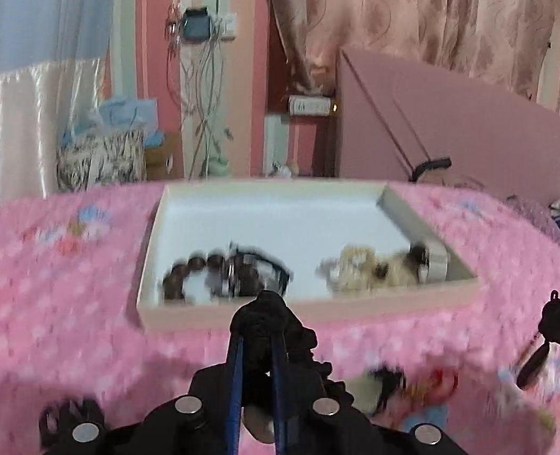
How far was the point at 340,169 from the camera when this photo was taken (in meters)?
1.085

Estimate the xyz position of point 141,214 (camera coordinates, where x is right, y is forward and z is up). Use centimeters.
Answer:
(-18.2, 41.2, 2.0)

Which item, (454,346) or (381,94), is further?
(381,94)

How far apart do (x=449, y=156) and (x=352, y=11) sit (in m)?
0.644

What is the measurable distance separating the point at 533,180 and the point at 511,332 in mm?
1479

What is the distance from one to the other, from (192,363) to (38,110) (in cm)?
54.5

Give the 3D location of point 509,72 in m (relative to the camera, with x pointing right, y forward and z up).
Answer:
(1.065, 1.132, 0.742)

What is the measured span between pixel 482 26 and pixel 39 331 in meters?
1.647

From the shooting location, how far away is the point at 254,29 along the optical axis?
0.945 metres

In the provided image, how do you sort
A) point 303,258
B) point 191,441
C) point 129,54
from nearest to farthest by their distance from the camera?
point 191,441 → point 303,258 → point 129,54

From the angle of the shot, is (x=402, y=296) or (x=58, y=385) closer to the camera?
(x=58, y=385)

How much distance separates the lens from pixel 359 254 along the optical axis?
32.3 centimetres

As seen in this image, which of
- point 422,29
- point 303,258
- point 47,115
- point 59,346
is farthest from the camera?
point 422,29

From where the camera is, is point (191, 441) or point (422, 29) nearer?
point (191, 441)

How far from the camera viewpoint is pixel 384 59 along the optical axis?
1006 mm

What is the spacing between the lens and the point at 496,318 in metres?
0.284

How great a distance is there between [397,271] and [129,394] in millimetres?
260

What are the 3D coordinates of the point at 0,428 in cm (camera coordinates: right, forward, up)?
(-19.3, 13.4, -13.5)

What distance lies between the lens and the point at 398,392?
209 mm

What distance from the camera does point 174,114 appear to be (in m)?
1.034

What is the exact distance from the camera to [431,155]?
1.132 metres

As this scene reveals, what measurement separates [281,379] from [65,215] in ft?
1.380

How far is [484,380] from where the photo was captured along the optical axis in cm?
21.6
